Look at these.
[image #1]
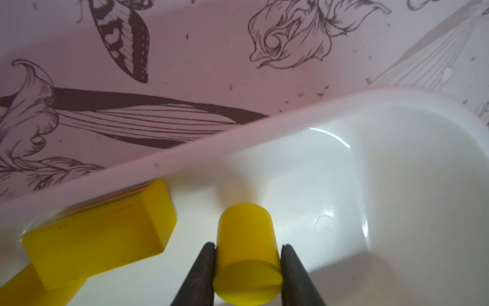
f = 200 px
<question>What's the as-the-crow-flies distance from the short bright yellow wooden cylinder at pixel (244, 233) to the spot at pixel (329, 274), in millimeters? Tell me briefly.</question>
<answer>Best guess: 92 mm.</answer>
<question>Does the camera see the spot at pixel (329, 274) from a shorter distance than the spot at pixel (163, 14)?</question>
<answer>No.</answer>
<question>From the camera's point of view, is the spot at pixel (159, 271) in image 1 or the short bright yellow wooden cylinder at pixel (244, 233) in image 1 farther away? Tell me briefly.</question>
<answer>The spot at pixel (159, 271) in image 1, by depth.</answer>
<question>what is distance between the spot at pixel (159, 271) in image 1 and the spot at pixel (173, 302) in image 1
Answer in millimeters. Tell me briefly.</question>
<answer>roughly 82 mm</answer>
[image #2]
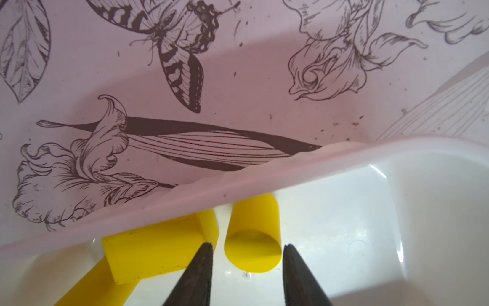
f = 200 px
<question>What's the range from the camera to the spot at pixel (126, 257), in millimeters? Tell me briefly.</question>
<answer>It's 115 mm away.</answer>
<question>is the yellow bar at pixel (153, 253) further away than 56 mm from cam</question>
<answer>Yes.</answer>
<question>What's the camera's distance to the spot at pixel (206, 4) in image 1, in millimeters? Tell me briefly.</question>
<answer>Its depth is about 103 mm.</answer>
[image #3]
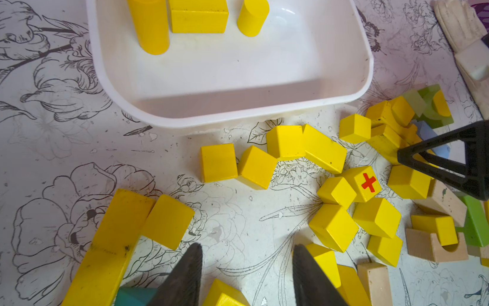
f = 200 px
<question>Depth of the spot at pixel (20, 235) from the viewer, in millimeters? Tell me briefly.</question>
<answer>The spot at pixel (20, 235) sits about 155 mm away.</answer>
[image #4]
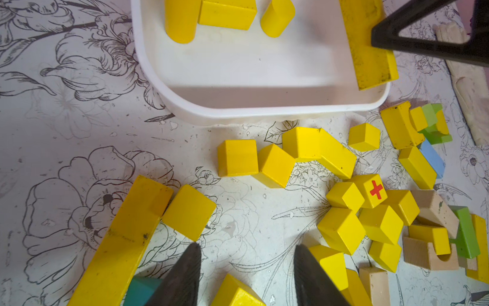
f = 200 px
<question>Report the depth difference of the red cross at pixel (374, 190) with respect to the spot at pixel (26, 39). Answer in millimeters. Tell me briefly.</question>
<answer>66 mm.</answer>
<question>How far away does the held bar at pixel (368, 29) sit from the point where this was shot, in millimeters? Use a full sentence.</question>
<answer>The camera is 169 mm from the held bar at pixel (368, 29).</answer>
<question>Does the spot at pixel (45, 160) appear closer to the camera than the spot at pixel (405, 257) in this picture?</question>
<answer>Yes.</answer>
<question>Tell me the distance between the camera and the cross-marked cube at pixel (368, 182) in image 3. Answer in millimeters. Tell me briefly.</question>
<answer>Its depth is about 216 mm.</answer>
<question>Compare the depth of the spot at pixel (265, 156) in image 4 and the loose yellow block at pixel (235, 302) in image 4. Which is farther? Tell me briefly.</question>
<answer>The spot at pixel (265, 156) in image 4 is more distant.</answer>
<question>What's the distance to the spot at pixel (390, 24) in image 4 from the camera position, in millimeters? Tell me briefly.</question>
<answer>About 151 mm from the camera.</answer>
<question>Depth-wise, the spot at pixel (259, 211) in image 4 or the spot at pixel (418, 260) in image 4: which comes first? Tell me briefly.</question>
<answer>Should be the spot at pixel (259, 211) in image 4.</answer>
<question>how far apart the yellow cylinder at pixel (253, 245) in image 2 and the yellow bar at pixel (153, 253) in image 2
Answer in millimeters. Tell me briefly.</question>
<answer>Just about 55 mm.</answer>
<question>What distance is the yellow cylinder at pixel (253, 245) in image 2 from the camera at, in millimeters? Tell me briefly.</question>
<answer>It's about 105 mm away.</answer>
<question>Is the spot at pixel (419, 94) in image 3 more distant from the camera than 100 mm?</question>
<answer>Yes.</answer>
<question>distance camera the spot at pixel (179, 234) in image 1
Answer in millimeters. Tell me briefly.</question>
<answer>129 mm, roughly.</answer>
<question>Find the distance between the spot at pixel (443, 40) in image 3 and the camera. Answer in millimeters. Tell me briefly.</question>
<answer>I'd estimate 364 mm.</answer>
